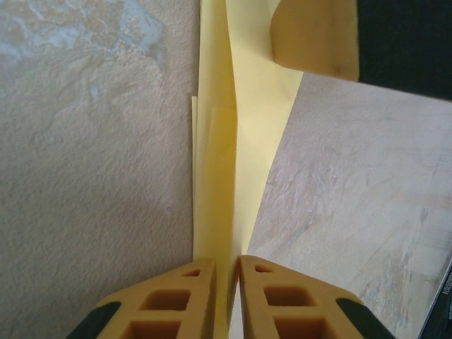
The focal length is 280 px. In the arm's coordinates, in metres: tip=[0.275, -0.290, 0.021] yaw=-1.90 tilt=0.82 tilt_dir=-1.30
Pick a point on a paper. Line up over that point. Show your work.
Paper: at (247, 93)
Where the gripper would land: (222, 267)
Error right in the image ~ 0.010 m
Error up in the image ~ 0.060 m
Image right, in the arm's axes = (cos(yaw), sin(yaw)) = (cos(-1.90), sin(-1.90)) = (-0.323, -0.946)
Image up, in the arm's axes = (-sin(yaw), cos(yaw)) = (0.946, -0.323)
Move = error right * image right + error up * image up = 0.010 * (-0.323, -0.946) + 0.060 * (0.946, -0.323) = (0.054, -0.029) m
Goal = tip + move = (0.275, -0.290) + (0.054, -0.029) = (0.329, -0.319) m
Length of the move = sqrt(0.054**2 + (-0.029)**2) = 0.061 m
Lined up before the move (within 0.02 m)? 0.061 >= 0.02, so no
